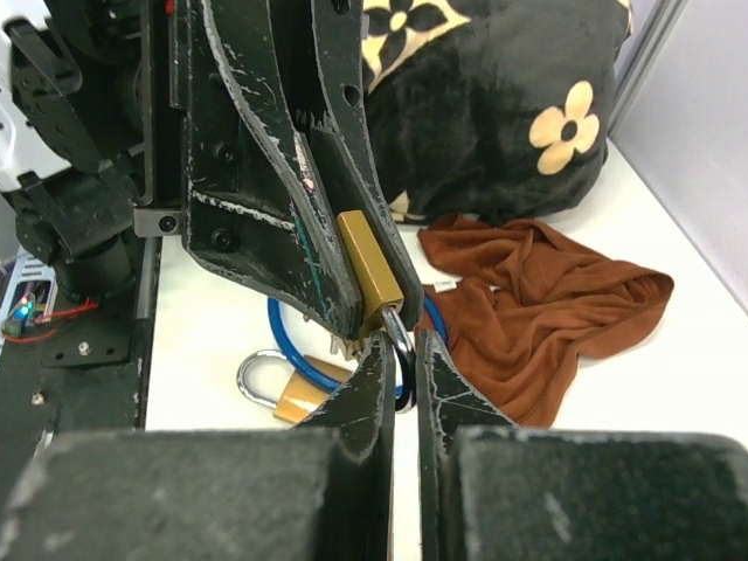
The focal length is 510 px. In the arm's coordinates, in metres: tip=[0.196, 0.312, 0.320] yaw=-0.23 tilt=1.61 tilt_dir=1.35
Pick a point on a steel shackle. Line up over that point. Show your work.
Steel shackle: pixel (401, 333)
Going straight down, the gripper lands at: (408, 339)
Gap right in the image ≈ -0.004 m
Gap up in the image ≈ -0.008 m
Image right, in the arm's axes = (cos(yaw), sin(yaw)) = (cos(-0.23), sin(-0.23)) = (0.974, -0.228)
Image up, in the arm's axes = (-sin(yaw), cos(yaw)) = (0.228, 0.974)
Move = gap right × image right + gap up × image up = -0.004 × (0.974, -0.228) + (-0.008) × (0.228, 0.974) = (-0.006, -0.007) m
Target = tip + move = (0.196, 0.312) + (-0.006, -0.007) = (0.190, 0.305) m
Distance to move = √((-0.006)² + (-0.007)²) = 0.009 m
Lined up already (within 0.02 m)? 0.009 < 0.02, so yes
